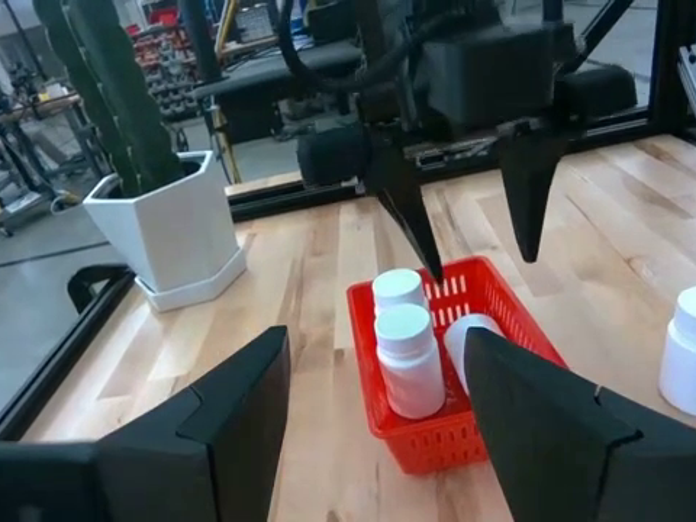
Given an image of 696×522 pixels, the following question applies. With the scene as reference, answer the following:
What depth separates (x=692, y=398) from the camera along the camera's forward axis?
0.902ft

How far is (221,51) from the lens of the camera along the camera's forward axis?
3.457 feet

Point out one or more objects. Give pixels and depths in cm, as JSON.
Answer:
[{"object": "table", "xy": [202, 337], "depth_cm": 46.4}]

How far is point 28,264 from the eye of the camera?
295.5 centimetres

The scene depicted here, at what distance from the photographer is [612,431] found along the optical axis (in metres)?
0.06

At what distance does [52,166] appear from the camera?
370.8cm

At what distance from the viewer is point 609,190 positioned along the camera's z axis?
53.4cm

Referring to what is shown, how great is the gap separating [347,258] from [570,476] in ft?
1.53

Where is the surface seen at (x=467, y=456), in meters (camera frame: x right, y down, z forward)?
(0.069, 0.114, 0.273)

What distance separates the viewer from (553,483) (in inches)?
2.80

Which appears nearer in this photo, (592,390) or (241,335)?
(592,390)

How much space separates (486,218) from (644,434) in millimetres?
500

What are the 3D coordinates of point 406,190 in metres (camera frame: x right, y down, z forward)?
(0.032, -0.038, 0.258)

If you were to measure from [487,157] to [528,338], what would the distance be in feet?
1.28

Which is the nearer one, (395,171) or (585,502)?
(585,502)

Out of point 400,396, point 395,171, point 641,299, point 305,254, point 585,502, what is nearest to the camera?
point 585,502

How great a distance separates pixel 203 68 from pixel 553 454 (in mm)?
1100

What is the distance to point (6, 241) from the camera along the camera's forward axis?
341.7 cm
